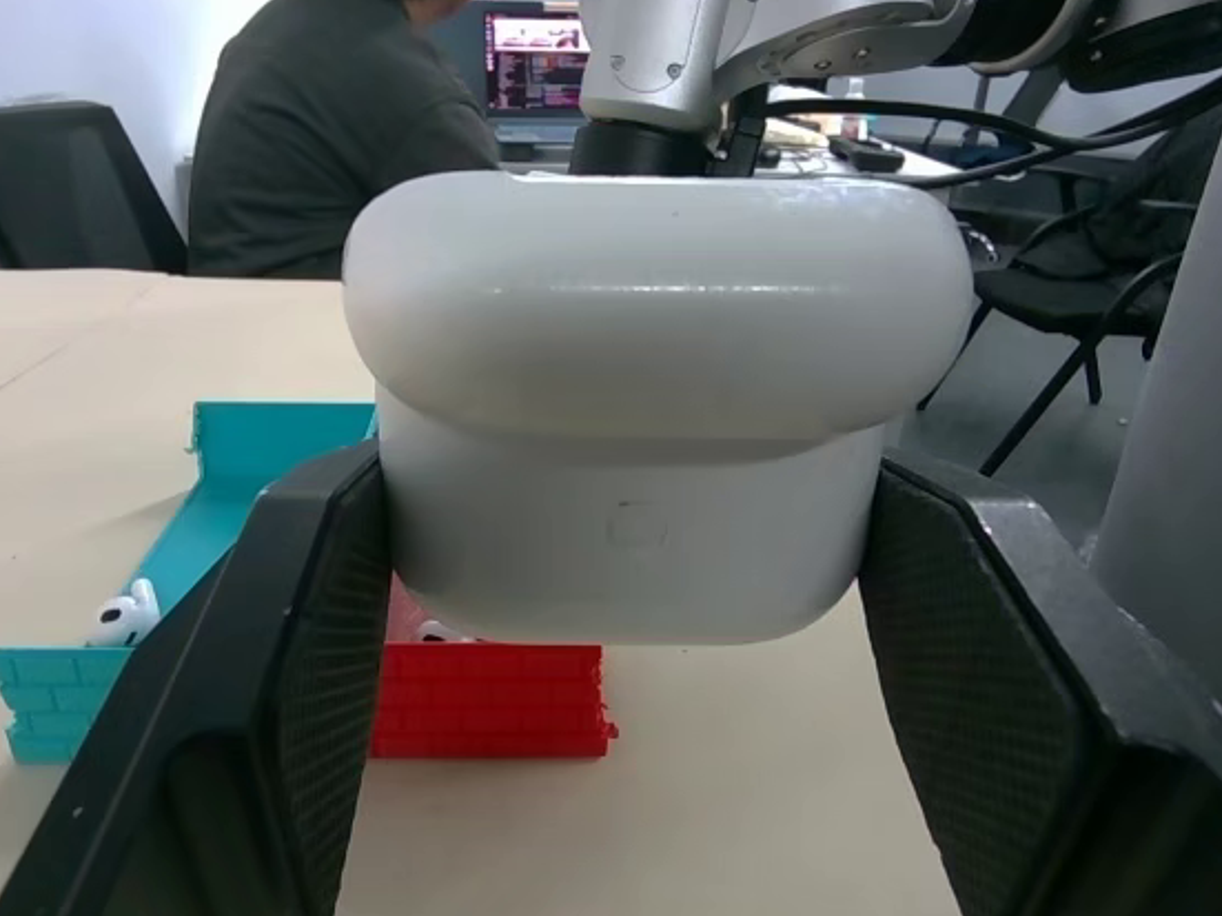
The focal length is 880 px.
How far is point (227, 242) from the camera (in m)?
0.926
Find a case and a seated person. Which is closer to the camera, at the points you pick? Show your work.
Case: at (653, 411), depth ≈ 7.4 cm
Seated person: at (355, 100), depth ≈ 89.8 cm
Compare the depths: 7.4 < 89.8
Closer to the camera: case
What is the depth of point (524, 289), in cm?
7.2
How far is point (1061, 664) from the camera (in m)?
0.060
